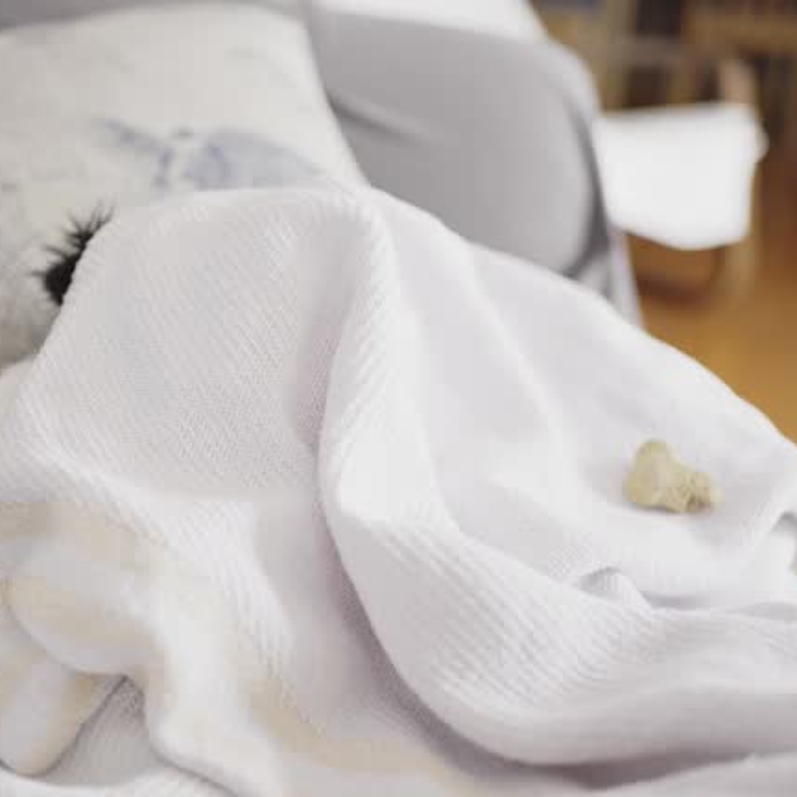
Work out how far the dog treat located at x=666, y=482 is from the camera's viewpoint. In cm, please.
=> About 79.4 cm
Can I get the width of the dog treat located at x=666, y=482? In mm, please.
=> About 22 mm
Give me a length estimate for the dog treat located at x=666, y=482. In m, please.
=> About 0.037 m
